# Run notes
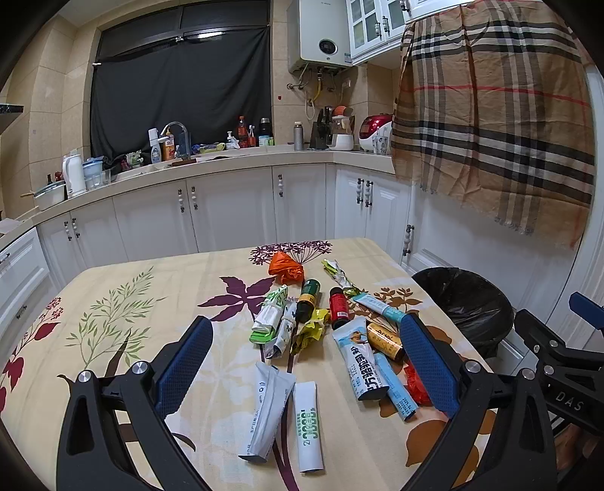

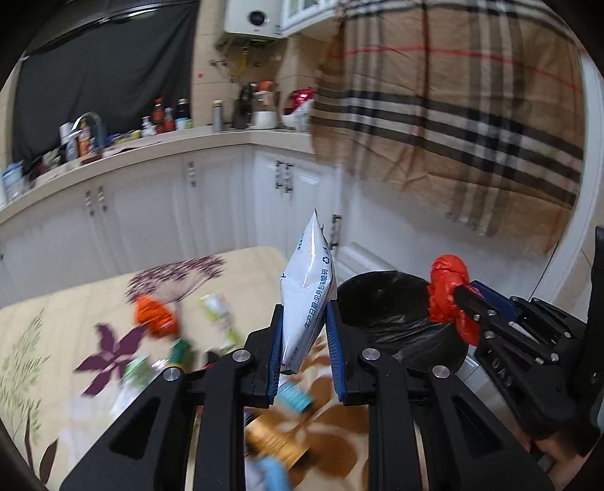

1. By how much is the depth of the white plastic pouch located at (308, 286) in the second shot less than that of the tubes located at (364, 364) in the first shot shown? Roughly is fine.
3 inches
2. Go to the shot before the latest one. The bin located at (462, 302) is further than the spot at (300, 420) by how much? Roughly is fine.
about 13 inches
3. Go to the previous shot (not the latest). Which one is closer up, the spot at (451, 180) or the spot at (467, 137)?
the spot at (467, 137)
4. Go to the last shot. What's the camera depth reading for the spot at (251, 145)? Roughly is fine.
about 39 inches
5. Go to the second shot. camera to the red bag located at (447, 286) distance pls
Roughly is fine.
about 7 inches
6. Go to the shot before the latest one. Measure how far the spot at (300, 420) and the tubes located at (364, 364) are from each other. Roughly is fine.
about 3 inches
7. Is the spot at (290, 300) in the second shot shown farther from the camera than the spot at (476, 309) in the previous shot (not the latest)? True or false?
false
